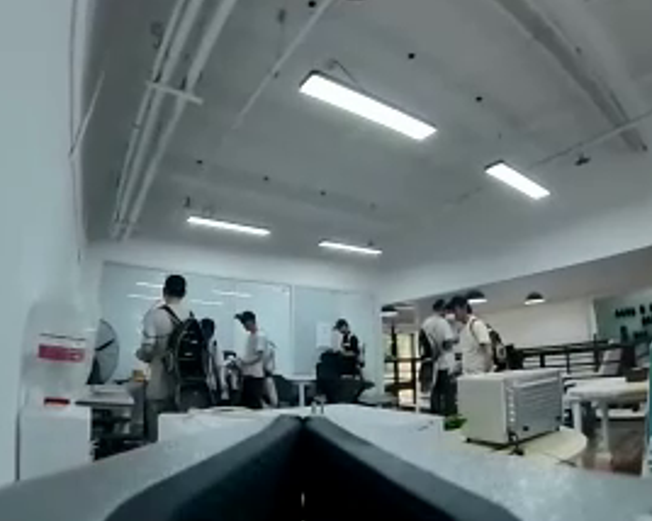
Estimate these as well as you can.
* **distance from camera to the surface at 606,96:** 3.14 metres
* **the surface at 52,86 depth estimate:** 0.99 metres
* **closest between the surface at 431,269 and the surface at 66,225:** The surface at 66,225
* **depth of the surface at 638,137:** 3.86 metres
* **viewer distance to the surface at 62,176:** 1.67 metres
* **d(the surface at 638,137, the surface at 380,293):** 4.64 metres
* **camera depth of the surface at 380,293:** 6.59 metres
* **Distance (the surface at 66,225, the surface at 62,176):** 0.75 metres
